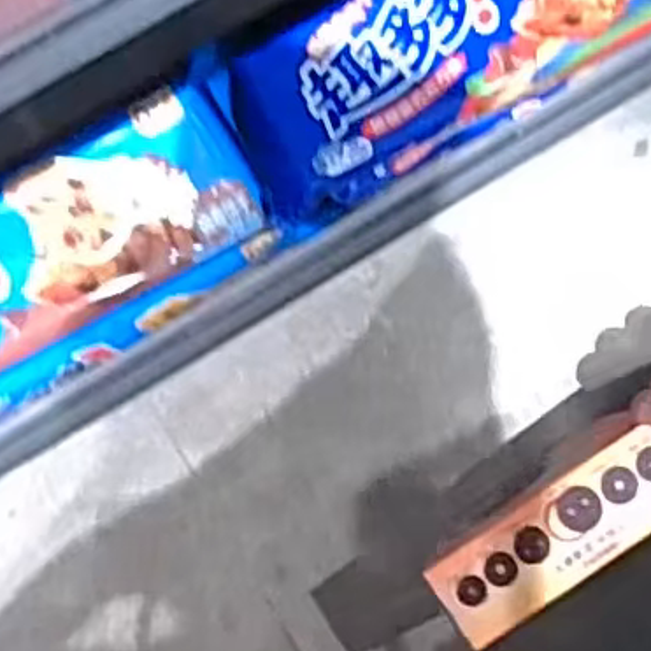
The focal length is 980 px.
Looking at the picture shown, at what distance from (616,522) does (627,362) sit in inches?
5.40

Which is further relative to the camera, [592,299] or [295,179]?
[592,299]

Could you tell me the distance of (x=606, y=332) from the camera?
24.48 inches

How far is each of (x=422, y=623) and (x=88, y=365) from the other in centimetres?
29.2

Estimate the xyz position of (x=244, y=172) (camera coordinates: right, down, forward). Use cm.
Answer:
(-3.2, -6.3, 41.4)

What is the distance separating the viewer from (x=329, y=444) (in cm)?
65.3

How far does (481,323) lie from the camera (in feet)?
2.10

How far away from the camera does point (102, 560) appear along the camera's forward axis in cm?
67.8

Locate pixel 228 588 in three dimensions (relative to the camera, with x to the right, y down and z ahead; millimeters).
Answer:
(-57, 167, 663)

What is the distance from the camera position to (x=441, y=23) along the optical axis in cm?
39.8

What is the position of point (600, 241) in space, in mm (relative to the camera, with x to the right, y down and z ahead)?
(180, -55, 620)

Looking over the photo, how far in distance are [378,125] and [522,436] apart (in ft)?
0.98

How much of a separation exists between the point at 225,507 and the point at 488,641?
0.670ft

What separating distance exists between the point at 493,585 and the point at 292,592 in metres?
0.17

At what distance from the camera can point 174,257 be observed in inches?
16.62

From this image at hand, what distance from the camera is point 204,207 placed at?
16.28 inches

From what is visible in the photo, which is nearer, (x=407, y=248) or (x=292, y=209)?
(x=292, y=209)

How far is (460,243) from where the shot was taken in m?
0.64

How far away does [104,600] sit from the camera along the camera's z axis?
0.68m

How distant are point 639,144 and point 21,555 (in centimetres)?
47.9
